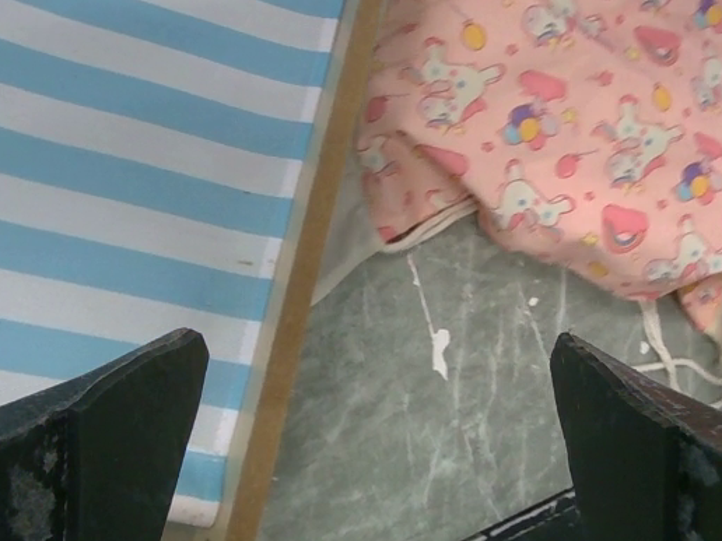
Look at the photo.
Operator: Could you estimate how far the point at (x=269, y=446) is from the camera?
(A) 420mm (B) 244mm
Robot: B
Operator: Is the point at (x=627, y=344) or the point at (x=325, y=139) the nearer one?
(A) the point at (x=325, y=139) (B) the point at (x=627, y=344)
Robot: A
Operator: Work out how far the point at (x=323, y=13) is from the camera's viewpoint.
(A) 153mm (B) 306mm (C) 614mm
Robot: B
